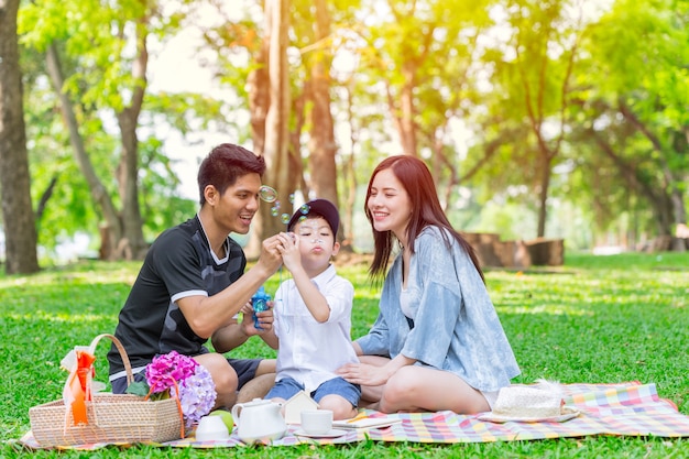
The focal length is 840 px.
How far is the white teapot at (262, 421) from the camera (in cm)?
364.1
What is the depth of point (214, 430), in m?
3.689
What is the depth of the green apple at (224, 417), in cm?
378.3
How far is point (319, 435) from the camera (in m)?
3.689
